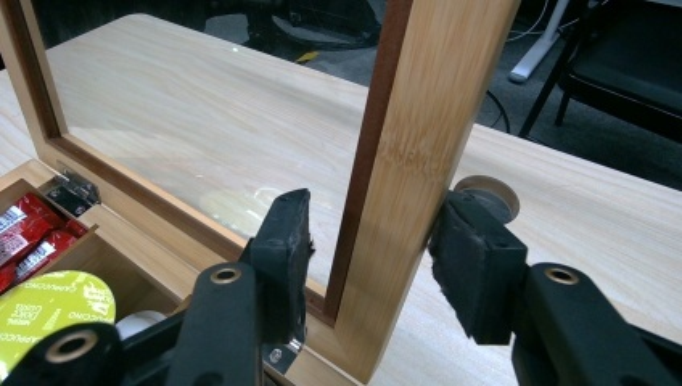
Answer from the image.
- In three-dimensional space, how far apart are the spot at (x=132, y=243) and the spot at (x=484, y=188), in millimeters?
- 245 millimeters
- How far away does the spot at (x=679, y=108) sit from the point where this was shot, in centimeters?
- 67.2 centimeters
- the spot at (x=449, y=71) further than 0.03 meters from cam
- yes
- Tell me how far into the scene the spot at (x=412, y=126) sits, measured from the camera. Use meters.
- 0.072 meters
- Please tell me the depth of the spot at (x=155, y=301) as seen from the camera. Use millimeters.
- 209 millimeters
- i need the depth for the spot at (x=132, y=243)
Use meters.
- 0.166 meters
